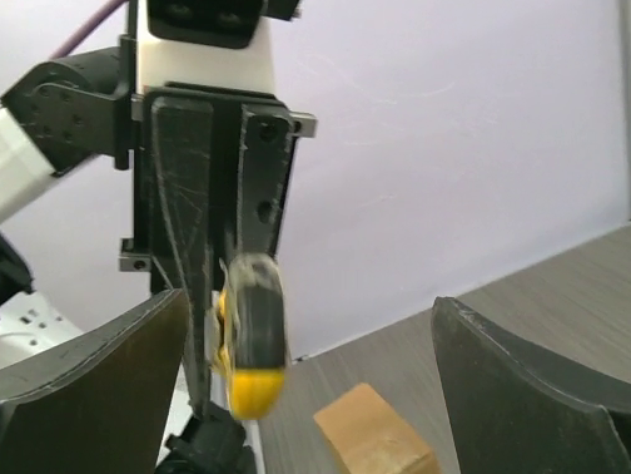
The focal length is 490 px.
The distance from the camera to the spot at pixel [517, 148] is 78.1 centimetres.
The distance from the camera to the spot at pixel [319, 123] is 70.4 centimetres.
The distance from the camera to the spot at pixel [178, 126] is 19.1 centimetres.
